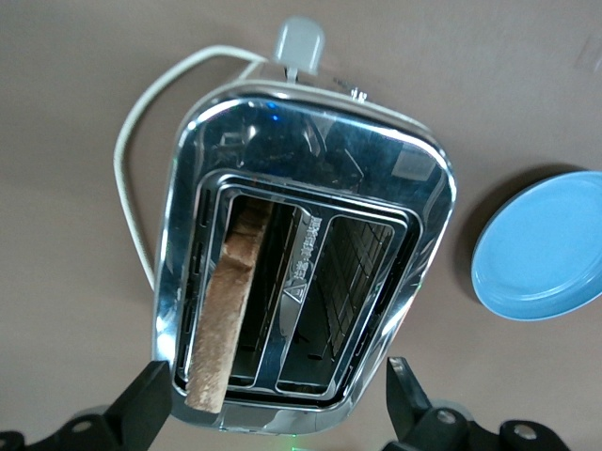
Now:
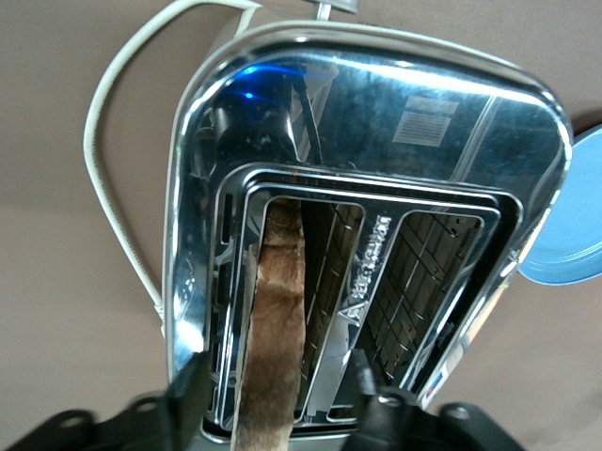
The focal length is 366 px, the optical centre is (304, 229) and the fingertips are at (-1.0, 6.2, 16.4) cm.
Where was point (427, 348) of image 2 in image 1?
[358, 334]
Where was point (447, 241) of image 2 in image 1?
[376, 247]
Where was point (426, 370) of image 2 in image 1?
[358, 356]
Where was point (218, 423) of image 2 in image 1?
[185, 378]
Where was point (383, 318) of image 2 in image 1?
[333, 309]
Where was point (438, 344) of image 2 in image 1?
[370, 333]
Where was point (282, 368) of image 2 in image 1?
[226, 310]
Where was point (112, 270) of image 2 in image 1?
[122, 261]
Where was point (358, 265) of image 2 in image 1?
[299, 253]
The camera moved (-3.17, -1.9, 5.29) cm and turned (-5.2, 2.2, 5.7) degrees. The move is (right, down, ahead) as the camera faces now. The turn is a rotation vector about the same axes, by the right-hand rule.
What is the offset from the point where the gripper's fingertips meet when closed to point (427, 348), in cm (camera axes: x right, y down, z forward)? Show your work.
Same point in image 1: (358, 334)
Lens distortion: small
Corrected for the turn = (358, 334) rotated by (5.2, -2.2, -5.7) degrees = (351, 293)
Disparity in x = 351 − 427 = -76 px
Pixels from centre = 351 − 304 = 47 px
Depth = (focal length × move right − pixels from centre × move ahead) / disparity = (366 × (-3.17) − 47 × 5.29) / (-76) = (-1160.22 − 248.63) / (-76) = -1408.85 / (-76) = 18.5 cm
Right of the camera = (x − centre x) × depth / focal length = (427 − 304) × 18.5 / 366 = 6.2 cm
Down from the camera = (y − centre y) × depth / focal length = (348 − 229) × 18.5 / 366 = 6.0 cm
From the fingertips = (right, down, depth) − fingertips = (6.2, 6.0, 18.5) − (-1.0, 6.2, 16.4) = (7.2, -0.2, 2.1) cm
Would closing now pinch that exact spot? no
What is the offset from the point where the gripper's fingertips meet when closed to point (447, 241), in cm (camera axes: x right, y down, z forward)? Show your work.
Same point in image 1: (376, 247)
Lens distortion: small
Corrected for the turn = (376, 247) rotated by (5.2, -2.2, -5.7) degrees = (361, 207)
Disparity in x = 361 − 447 = -86 px
Pixels from centre = 361 − 304 = 57 px
Depth = (focal length × move right − pixels from centre × move ahead) / disparity = (366 × (-3.17) − 57 × 5.29) / (-86) = (-1160.22 − 301.53) / (-86) = -1461.75 / (-86) = 17.0 cm
Right of the camera = (x − centre x) × depth / focal length = (447 − 304) × 17.0 / 366 = 6.6 cm
Down from the camera = (y − centre y) × depth / focal length = (241 − 229) × 17.0 / 366 = 0.6 cm
From the fingertips = (right, down, depth) − fingertips = (6.6, 0.6, 17.0) − (-1.0, 6.2, 16.4) = (7.6, -5.6, 0.6) cm
Would closing now pinch that exact spot? no
